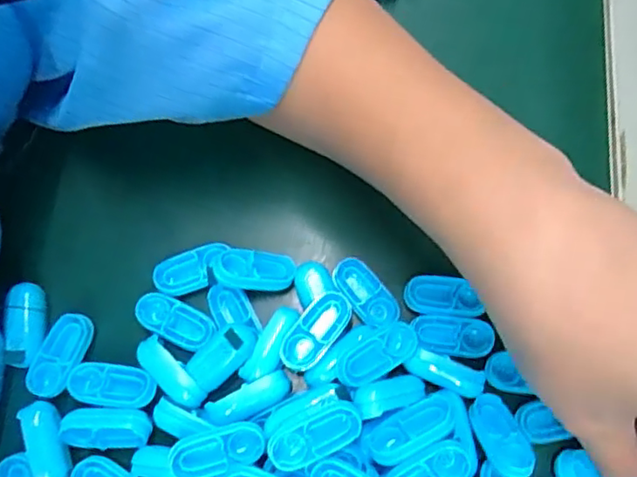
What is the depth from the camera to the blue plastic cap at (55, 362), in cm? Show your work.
Edge pixels: (82, 315), (37, 396)
Physical span across the line of sight ≈ 3.7 cm
Apparent span = √((82 - 37)² + (396 - 315)²) = 93 px
Focal length ≈ 590 px
Distance from the camera = focal length · physical span / apparent span = 590 · 3.7 / 93 = 23.5 cm
